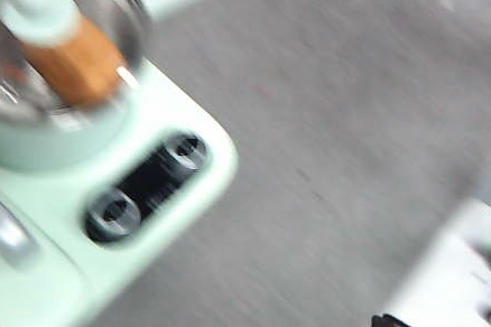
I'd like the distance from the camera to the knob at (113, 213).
Estimated at 401 mm.
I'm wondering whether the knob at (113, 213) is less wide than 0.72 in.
Nope
